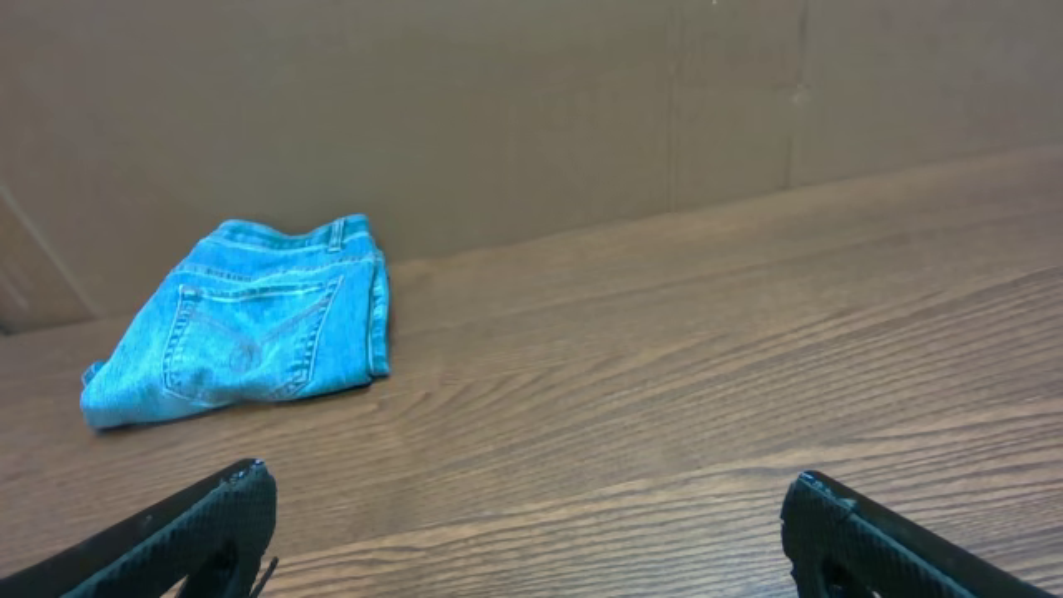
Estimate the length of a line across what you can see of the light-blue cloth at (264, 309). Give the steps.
Real size ≈ 21.8 cm
Endpoints: (126, 332), (387, 290)
Size in pixels = √((387 − 126)² + (332 − 290)²) = 264 px
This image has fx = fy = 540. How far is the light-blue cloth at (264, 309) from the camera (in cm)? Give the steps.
Depth = focal length × real size ÷ size in pixels = 540 × 21.8 ÷ 264 = 44.6 cm
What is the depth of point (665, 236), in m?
0.579
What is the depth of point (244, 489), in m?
0.086
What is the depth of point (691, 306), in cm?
45.2
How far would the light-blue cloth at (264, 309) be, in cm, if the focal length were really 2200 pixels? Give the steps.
Depth = focal length × real size ÷ size in pixels = 2200 × 21.8 ÷ 264 = 181.7 cm
